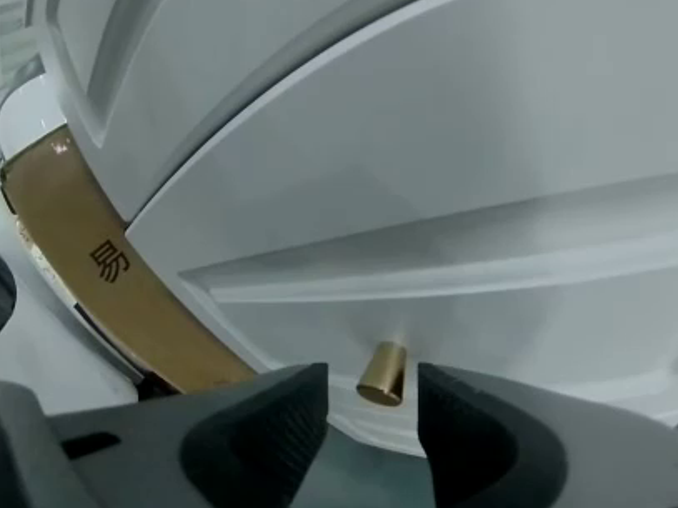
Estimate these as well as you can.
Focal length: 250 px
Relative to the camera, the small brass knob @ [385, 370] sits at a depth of 0.090 m.
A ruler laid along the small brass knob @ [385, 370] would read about 0.024 m.
